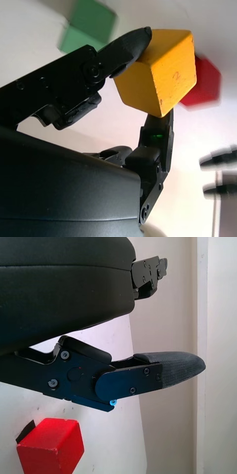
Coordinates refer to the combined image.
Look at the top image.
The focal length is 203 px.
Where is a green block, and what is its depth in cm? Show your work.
Position in the image: (90, 24)
Edges: (67, 21), (109, 38)
Size in pixels = √((109 - 67)² + (38 - 21)²) = 45 px
Actual size ≈ 4.5 cm
Depth = focal length × actual size / size in pixels = 203 × 4.5 / 45 = 20.3 cm
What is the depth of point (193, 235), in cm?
111.2
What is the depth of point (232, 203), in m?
1.576
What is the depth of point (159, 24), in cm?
22.7
